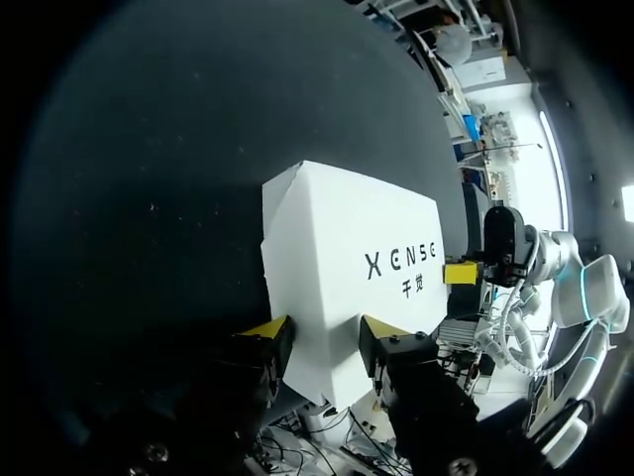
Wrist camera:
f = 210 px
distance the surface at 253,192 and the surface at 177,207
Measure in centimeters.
approx. 4.8 centimeters
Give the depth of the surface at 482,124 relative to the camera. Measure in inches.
approx. 113.7 inches
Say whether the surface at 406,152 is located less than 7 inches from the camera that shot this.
no
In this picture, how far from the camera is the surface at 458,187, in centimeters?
approx. 50.0 centimeters
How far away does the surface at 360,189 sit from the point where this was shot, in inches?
approx. 4.9 inches
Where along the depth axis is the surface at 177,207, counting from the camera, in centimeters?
approx. 9.0 centimeters
